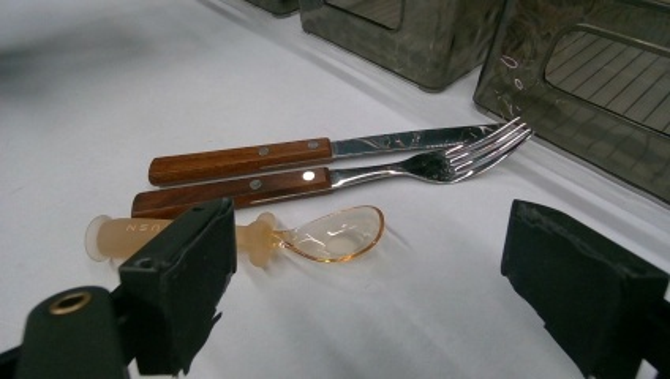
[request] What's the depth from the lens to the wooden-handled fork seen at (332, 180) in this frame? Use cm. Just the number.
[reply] 17.4
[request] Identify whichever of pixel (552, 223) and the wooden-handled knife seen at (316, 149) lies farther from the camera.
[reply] wooden-handled knife seen at (316, 149)
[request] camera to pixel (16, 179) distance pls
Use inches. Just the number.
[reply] 7.8
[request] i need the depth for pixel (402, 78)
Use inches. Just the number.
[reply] 9.5
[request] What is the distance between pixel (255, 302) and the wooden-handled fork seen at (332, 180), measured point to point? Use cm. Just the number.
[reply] 6.8
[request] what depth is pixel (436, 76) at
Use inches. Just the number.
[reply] 8.7
